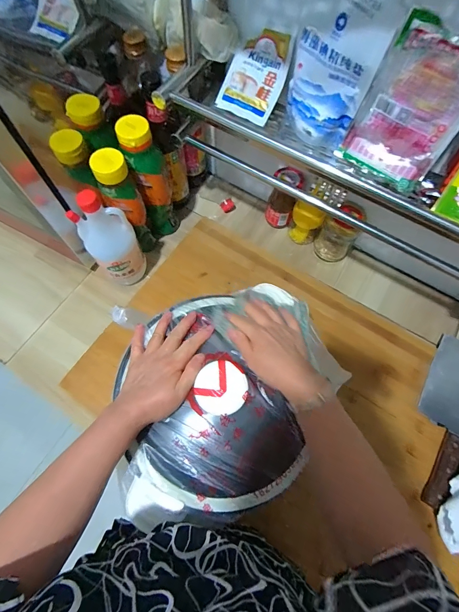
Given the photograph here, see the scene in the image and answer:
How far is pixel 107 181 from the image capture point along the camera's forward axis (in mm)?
476

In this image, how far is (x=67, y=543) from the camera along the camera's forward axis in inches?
11.31

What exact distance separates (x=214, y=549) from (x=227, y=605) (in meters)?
0.11

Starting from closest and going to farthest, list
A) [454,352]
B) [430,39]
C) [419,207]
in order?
[430,39] → [419,207] → [454,352]

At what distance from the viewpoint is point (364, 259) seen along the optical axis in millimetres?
672

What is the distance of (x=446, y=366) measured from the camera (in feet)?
1.90

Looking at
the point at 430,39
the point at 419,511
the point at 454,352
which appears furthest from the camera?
the point at 454,352

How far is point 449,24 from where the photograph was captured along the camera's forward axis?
0.33 m

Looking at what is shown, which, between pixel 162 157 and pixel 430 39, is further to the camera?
pixel 162 157

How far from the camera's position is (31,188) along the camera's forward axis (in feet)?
1.50

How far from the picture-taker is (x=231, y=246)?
0.66m

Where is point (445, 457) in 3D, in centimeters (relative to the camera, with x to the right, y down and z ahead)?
(35.4, 24.8, 50.1)

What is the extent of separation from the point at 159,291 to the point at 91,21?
1.464 ft

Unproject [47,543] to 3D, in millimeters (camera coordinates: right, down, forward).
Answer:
(-161, 210, 271)

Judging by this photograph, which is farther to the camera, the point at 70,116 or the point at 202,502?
the point at 70,116

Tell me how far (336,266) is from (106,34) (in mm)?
595

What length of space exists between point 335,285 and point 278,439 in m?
0.39

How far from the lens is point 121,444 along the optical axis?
0.33m

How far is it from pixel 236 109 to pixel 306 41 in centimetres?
12.6

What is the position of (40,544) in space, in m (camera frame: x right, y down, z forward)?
(-0.166, 0.209, 0.268)

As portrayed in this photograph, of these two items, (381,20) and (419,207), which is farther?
(419,207)

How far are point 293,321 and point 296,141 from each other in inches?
10.83

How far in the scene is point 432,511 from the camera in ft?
1.57
